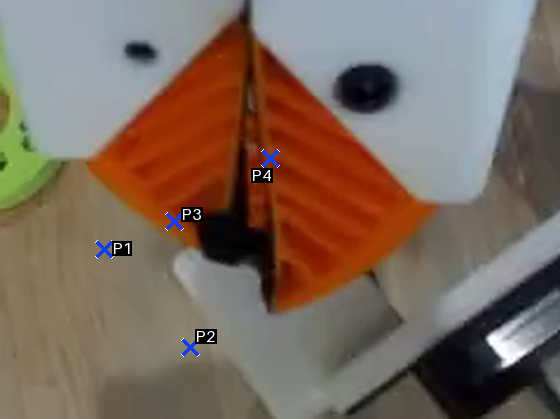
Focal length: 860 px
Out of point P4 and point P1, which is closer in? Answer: point P4
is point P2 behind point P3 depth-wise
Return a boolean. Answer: true
